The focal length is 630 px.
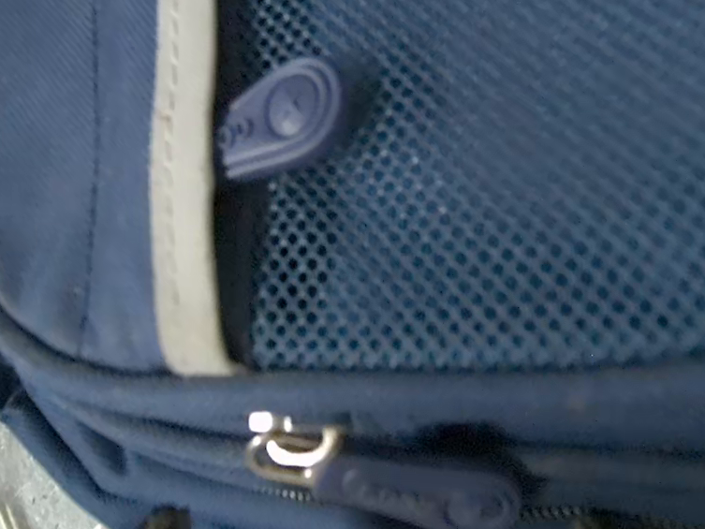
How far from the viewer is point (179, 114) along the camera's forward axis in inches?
3.61

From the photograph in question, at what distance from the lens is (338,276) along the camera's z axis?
0.294ft

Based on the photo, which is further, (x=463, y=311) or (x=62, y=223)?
(x=62, y=223)

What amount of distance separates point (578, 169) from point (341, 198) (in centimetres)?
3.2

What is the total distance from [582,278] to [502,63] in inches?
1.07

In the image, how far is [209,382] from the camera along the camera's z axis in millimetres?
97

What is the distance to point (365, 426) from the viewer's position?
0.311ft

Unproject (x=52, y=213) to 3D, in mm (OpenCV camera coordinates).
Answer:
(-52, -9, 113)

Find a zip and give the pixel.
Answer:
(393, 488)

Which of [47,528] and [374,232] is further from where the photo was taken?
[47,528]

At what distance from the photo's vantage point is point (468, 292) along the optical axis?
0.272ft

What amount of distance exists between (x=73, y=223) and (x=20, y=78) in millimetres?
31

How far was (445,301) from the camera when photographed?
84 mm

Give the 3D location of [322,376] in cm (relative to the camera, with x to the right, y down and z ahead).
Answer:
(-0.4, 1.4, 9.2)

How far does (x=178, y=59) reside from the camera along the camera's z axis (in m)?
0.092

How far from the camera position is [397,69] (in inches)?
3.22

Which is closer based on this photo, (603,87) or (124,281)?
(603,87)
